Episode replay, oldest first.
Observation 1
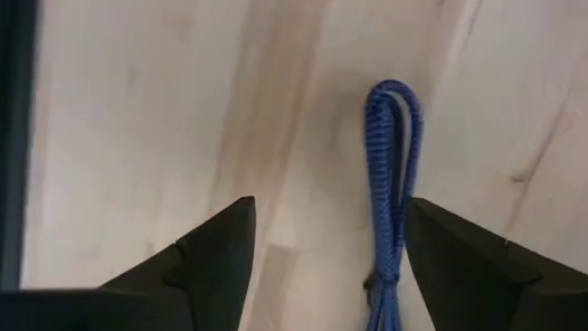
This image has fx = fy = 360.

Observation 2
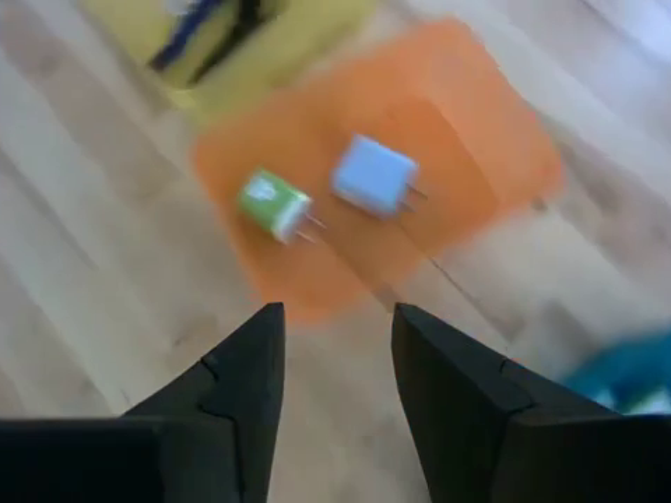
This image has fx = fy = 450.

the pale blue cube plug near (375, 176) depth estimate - 29.6 centimetres
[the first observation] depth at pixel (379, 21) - 11.9 centimetres
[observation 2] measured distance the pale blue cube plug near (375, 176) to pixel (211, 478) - 26.3 centimetres
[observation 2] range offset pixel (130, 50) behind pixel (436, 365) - 26.2 centimetres
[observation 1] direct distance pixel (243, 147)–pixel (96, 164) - 5.5 centimetres
